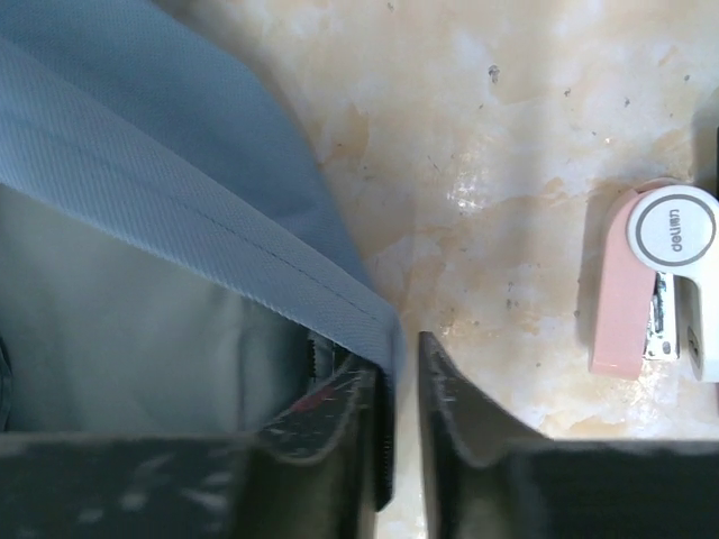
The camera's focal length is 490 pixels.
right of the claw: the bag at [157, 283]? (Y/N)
N
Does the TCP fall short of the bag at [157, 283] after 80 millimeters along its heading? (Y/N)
N
